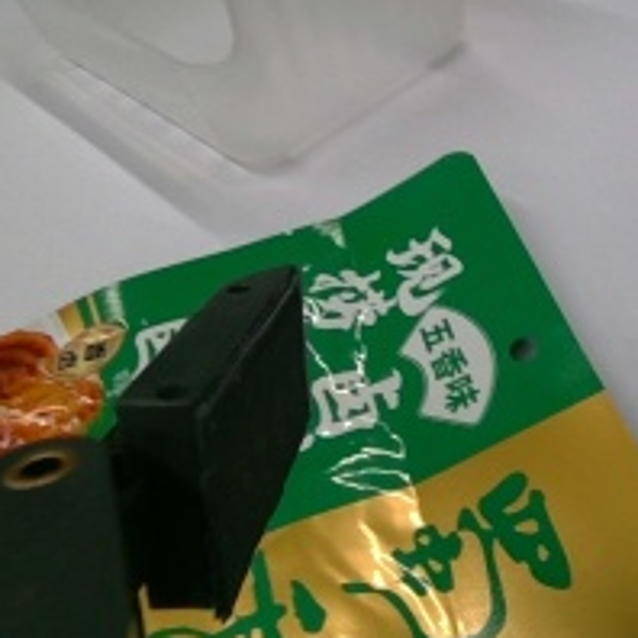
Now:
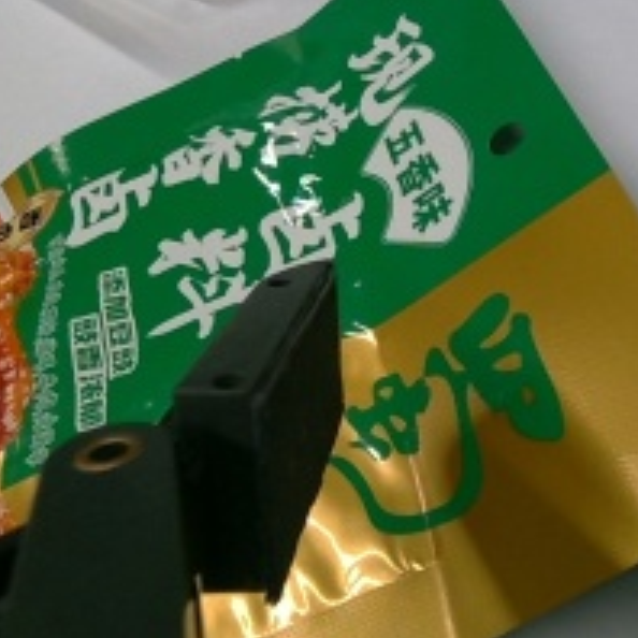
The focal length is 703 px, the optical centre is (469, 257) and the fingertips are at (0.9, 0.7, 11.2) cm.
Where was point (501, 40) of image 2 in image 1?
[518, 267]
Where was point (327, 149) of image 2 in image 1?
[368, 329]
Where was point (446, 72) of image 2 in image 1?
[473, 283]
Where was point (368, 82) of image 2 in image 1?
[405, 277]
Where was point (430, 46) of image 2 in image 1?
[459, 259]
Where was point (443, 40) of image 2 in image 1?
[470, 256]
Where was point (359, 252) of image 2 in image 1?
[398, 421]
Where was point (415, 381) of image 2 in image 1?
[449, 532]
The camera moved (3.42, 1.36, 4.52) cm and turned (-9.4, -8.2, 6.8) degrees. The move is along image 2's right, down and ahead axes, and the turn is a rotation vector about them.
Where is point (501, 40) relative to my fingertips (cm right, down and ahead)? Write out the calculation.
Match in image 1: (518, 267)
Lens distortion: small
Corrected for the turn = (518, 267) rotated by (9.4, 8.2, -6.8) degrees = (616, 138)
Shift in x = 616 - 501 = 115 px
Pixels from centre = 616 - 469 = 147 px
Depth = (focal length * move right - pixels from centre * move ahead) / shift = (703 * 3.42 - 147 * 4.52) / 115 = (2404.26 - 664.44) / 115 = 1739.82 / 115 = 15.1 cm
Right of the camera = (x - centre x) * depth / focal length = (501 - 469) * 15.1 / 703 = 0.7 cm
Down from the camera = (y - centre y) * depth / focal length = (40 - 257) * 15.1 / 703 = -4.7 cm
From the fingertips = (right, down, depth) - fingertips = (0.7, -4.7, 15.1) - (0.9, 0.7, 11.2) = (-0.2, -5.4, 3.9) cm
Is that point where the fingertips would close? no
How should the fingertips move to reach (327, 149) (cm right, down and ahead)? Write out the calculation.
Match in image 1: (368, 329)
Lens distortion: small
Corrected for the turn = (368, 329) rotated by (9.4, 8.2, -6.8) degrees = (472, 219)
Shift in x = 472 - 327 = 145 px
Pixels from centre = 472 - 469 = 3 px
Depth = (focal length * move right - pixels from centre * move ahead) / shift = (703 * 3.42 - 3 * 4.52) / 145 = (2404.26 - 13.56) / 145 = 2390.7 / 145 = 16.5 cm
Right of the camera = (x - centre x) * depth / focal length = (327 - 469) * 16.5 / 703 = -3.3 cm
Down from the camera = (y - centre y) * depth / focal length = (149 - 257) * 16.5 / 703 = -2.5 cm
From the fingertips = (right, down, depth) - fingertips = (-3.3, -2.5, 16.5) - (0.9, 0.7, 11.2) = (-4.2, -3.2, 5.3) cm
Is that point where the fingertips would close? no
